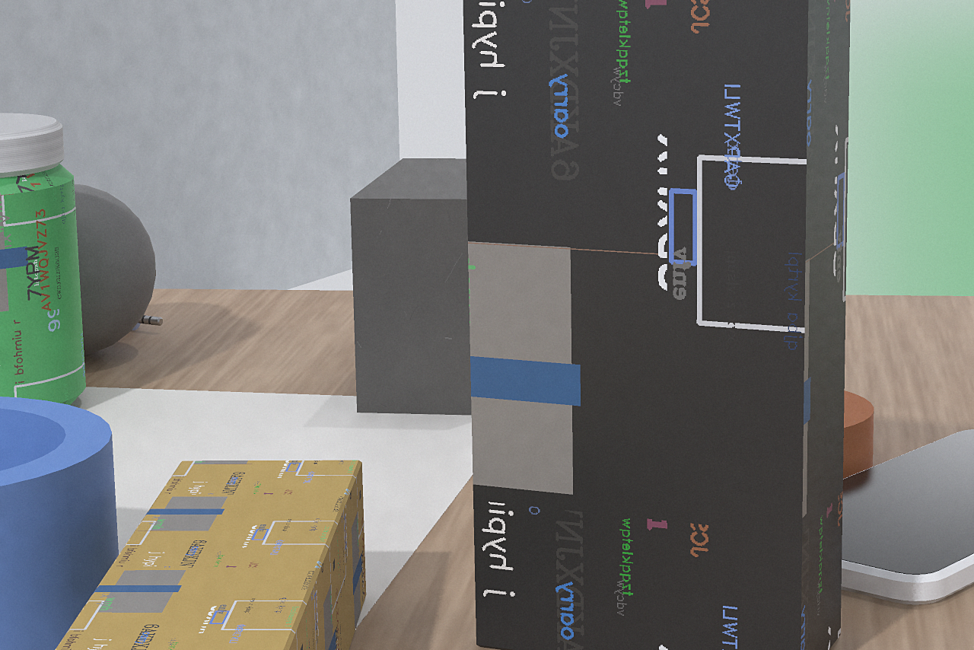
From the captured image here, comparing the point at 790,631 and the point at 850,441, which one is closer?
the point at 790,631

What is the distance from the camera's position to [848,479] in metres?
0.676

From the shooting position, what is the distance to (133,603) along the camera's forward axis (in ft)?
1.609

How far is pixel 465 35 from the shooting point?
535mm

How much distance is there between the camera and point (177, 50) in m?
5.210

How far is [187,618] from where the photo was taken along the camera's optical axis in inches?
18.91

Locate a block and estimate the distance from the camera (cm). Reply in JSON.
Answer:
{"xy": [412, 289], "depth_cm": 78.2}

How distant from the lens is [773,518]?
20.88 inches

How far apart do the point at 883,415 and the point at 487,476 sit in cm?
26.1

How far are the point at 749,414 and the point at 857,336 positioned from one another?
38.1 centimetres

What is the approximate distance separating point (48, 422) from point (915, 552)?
9.17 inches

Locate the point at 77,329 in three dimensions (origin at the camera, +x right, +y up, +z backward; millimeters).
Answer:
(-143, -1, -801)

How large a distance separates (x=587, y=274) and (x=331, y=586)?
0.094 m

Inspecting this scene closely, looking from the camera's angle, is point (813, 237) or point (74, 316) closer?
point (813, 237)

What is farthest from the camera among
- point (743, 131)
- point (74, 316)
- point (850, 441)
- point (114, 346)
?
point (114, 346)

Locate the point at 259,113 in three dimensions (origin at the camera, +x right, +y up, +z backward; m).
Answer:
(-0.549, 0.509, -5.505)

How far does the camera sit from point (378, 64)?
19.495ft

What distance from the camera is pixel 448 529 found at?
2.178ft
